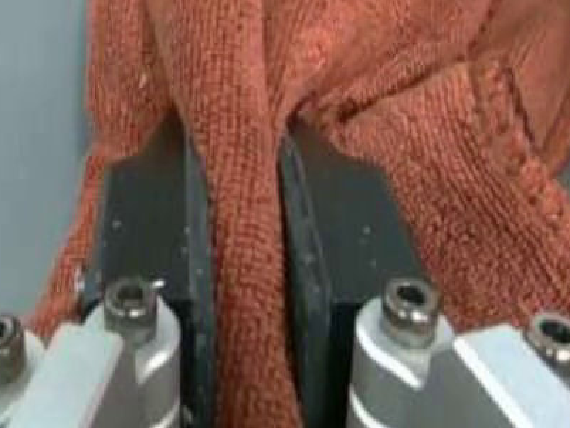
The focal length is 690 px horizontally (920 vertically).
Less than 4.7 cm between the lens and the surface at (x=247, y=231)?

no

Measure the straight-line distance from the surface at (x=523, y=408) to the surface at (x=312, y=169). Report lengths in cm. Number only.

4.9

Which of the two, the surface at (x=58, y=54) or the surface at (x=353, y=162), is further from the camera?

surface at (x=58, y=54)

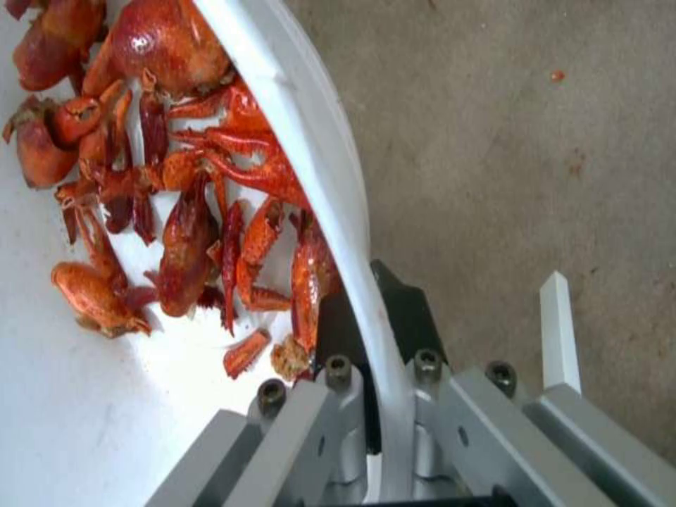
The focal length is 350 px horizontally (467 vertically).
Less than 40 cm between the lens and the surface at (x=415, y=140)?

no

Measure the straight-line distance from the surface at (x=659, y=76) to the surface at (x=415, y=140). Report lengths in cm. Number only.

42.0

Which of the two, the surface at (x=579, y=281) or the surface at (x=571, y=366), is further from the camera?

surface at (x=579, y=281)

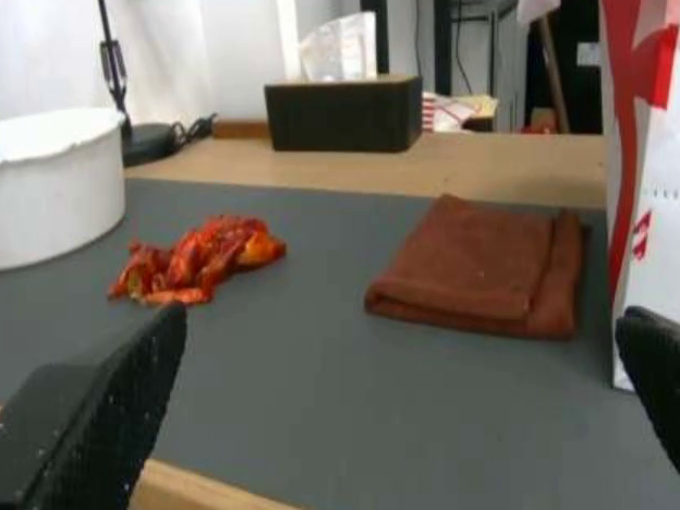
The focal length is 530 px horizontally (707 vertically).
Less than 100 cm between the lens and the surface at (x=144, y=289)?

yes

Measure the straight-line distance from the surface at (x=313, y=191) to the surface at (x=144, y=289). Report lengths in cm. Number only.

26.6

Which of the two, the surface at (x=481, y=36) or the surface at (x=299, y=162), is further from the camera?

surface at (x=481, y=36)

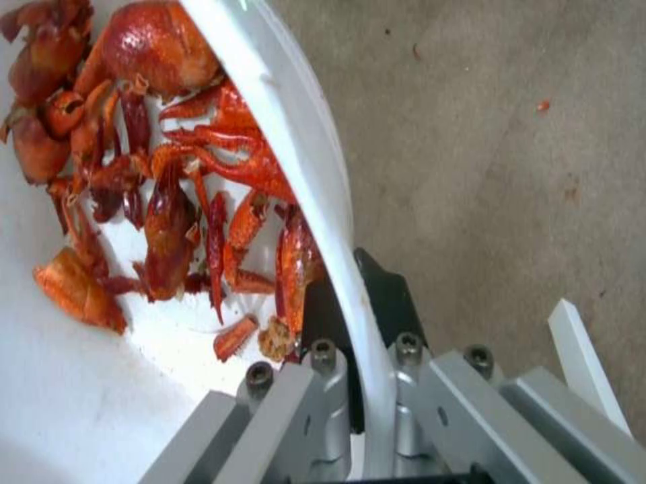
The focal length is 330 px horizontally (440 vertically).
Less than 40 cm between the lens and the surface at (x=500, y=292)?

no

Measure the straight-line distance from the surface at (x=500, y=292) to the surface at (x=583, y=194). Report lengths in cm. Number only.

21.7

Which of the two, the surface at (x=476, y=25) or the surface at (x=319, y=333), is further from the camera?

surface at (x=476, y=25)

